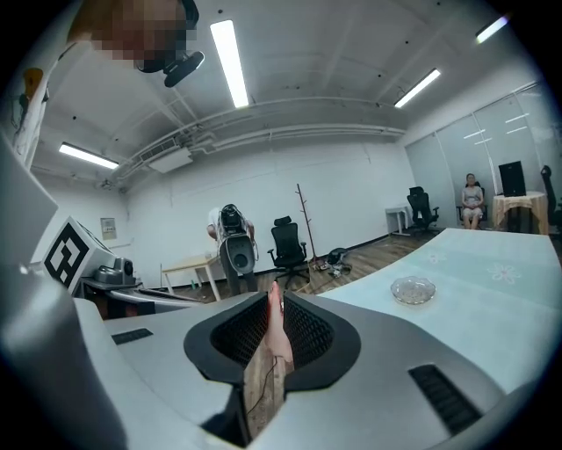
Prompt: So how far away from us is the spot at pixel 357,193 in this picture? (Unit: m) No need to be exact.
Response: 2.68 m

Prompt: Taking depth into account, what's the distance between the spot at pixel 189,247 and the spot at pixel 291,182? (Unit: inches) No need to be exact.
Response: 102 in

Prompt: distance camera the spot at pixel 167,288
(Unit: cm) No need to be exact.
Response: 250 cm

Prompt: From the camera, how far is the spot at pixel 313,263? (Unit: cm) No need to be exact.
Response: 257 cm

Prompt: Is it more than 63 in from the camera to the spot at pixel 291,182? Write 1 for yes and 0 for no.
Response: 1

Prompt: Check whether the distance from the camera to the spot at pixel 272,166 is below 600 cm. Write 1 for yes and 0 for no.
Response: 1

